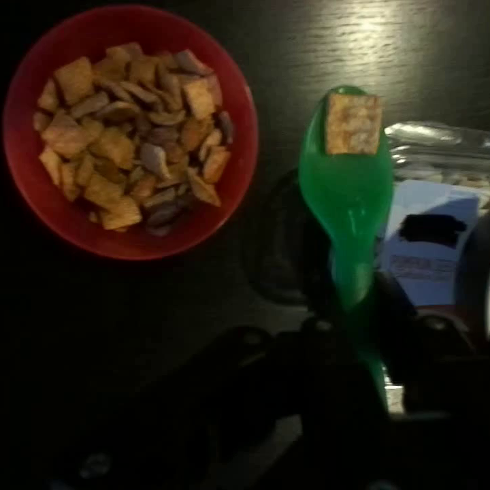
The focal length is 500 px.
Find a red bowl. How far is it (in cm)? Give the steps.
Pixel: (107, 26)
Edge pixels: (3, 132), (257, 132)
Size in pixels = 257 − 3 = 254 px
Actual size ≈ 11.9 cm
Depth = focal length × actual size / size in pixels = 500 × 11.9 / 254 = 23.4 cm
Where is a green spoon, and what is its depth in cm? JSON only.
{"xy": [346, 181], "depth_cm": 15.8}
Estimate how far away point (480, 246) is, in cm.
21.5
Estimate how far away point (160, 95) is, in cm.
25.8
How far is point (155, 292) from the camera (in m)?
0.304
